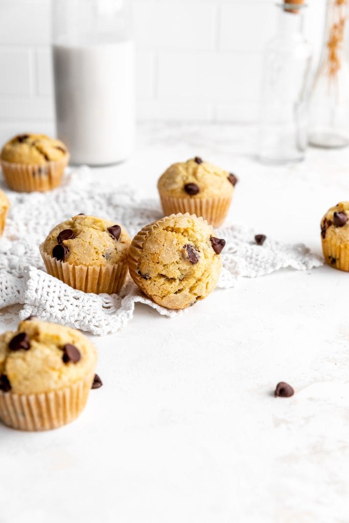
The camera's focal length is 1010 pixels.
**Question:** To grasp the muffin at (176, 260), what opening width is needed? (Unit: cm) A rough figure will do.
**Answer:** approx. 7 cm

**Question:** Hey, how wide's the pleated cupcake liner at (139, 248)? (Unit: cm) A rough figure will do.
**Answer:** approx. 6 cm

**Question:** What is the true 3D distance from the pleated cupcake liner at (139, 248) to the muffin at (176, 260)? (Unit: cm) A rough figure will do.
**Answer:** approx. 3 cm

